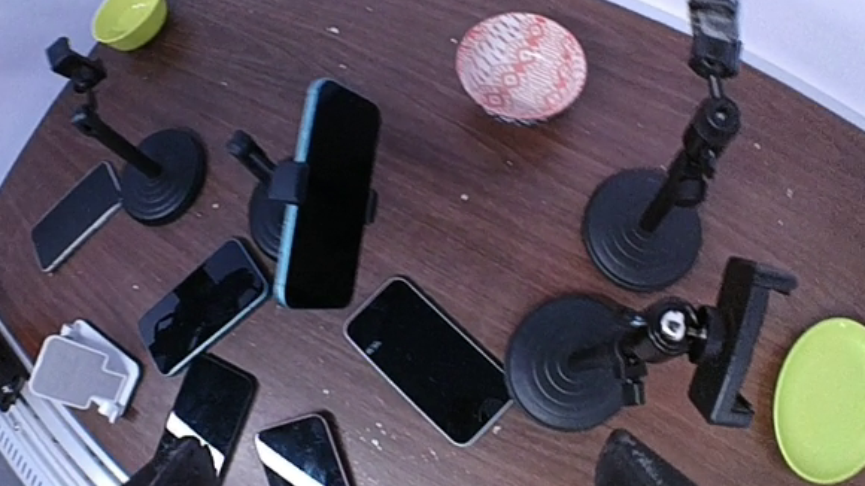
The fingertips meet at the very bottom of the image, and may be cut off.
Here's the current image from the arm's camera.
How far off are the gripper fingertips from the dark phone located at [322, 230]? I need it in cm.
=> 23.5
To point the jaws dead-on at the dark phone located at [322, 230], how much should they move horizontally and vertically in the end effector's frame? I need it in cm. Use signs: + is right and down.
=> -4.8, 6.1
